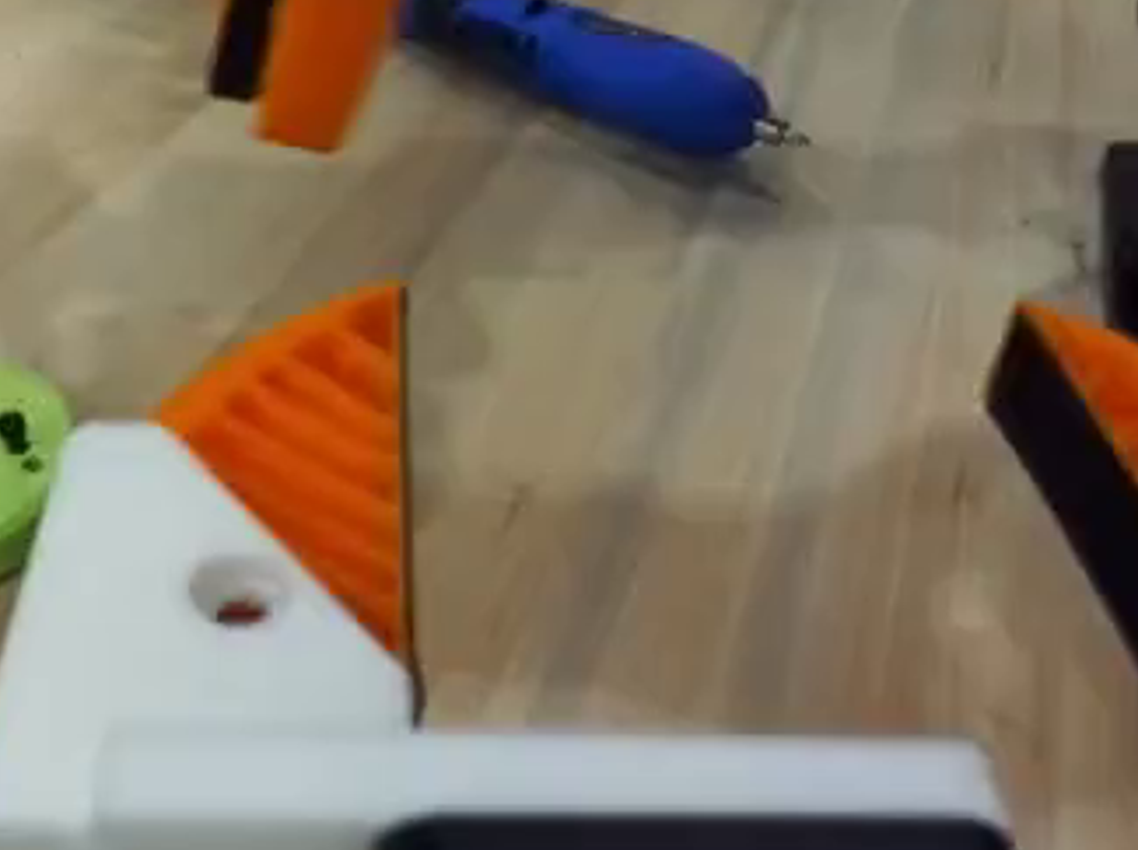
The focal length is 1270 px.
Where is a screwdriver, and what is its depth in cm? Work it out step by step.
Pixel: (611, 68)
Edges: (586, 115), (617, 22)
Size in the image = √((617 - 586)² + (115 - 22)²) = 98 px
Physical size ≈ 4.3 cm
Depth = focal length × physical size / size in the image = 1270 × 4.3 / 98 = 55.7 cm
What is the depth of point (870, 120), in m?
0.598
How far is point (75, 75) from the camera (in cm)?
60.4
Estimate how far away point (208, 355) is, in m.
0.440
